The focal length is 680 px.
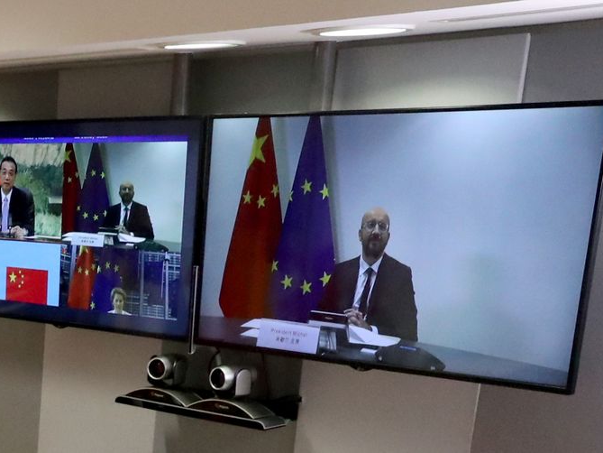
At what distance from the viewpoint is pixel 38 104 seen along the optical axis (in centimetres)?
312

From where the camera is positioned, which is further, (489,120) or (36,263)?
(36,263)

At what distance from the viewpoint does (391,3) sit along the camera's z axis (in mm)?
1839

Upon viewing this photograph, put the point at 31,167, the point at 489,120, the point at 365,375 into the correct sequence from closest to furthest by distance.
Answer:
the point at 489,120 < the point at 365,375 < the point at 31,167

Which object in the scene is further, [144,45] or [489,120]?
[144,45]

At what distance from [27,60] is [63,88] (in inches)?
11.8

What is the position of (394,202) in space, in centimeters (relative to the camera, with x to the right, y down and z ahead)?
(28, -7, 206)

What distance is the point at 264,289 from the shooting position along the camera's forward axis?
2.28m

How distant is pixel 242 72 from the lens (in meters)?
2.63

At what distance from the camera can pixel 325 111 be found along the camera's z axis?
2193 mm

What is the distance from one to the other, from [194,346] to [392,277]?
0.80 m

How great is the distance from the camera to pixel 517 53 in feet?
6.81

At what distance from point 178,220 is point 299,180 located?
508 millimetres

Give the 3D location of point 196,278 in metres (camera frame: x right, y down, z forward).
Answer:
(-0.37, 0.18, 2.39)

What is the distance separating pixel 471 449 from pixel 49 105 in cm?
233

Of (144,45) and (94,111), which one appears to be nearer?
(144,45)

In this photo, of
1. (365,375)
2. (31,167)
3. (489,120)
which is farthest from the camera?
(31,167)

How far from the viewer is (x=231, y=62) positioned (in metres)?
2.66

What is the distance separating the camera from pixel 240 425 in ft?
7.38

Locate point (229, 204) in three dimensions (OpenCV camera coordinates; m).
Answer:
(-0.25, -0.08, 2.35)

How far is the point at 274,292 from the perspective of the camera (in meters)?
2.26

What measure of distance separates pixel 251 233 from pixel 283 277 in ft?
0.62

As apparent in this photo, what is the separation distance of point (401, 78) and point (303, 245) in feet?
2.12
